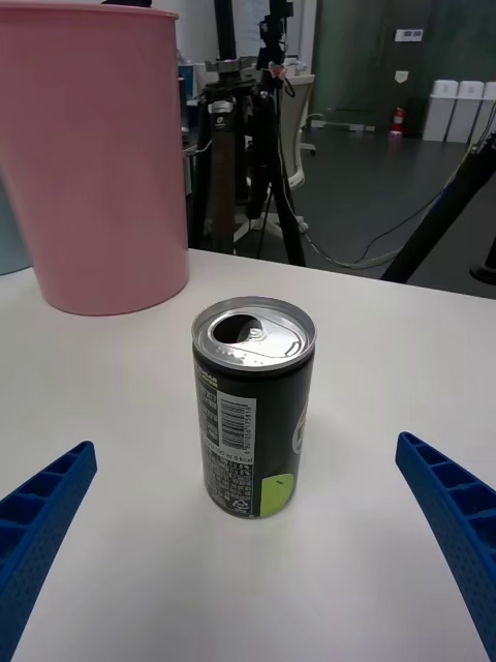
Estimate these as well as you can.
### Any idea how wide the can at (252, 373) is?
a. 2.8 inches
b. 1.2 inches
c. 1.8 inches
c

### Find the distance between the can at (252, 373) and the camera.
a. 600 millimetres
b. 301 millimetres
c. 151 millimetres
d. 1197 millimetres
c

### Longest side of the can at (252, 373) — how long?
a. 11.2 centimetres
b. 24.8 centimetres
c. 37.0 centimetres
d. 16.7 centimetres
a

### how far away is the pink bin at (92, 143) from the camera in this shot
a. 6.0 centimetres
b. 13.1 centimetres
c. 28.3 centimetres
c

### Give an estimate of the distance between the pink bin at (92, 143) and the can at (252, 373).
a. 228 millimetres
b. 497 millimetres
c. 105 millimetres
a

